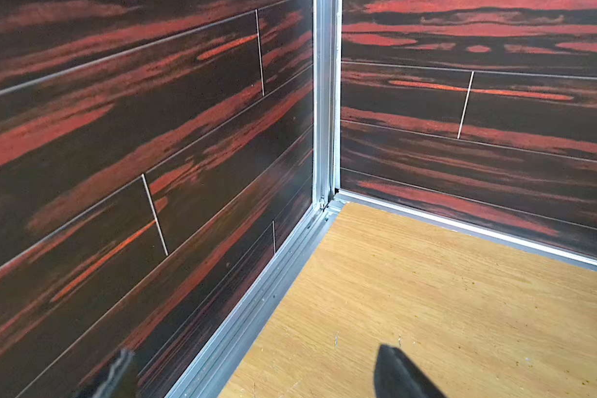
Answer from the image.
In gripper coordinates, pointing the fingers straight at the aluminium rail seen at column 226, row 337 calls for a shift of 3.6 cm to the left and 33.2 cm down.
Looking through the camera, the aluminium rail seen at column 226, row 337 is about 49.0 cm away.
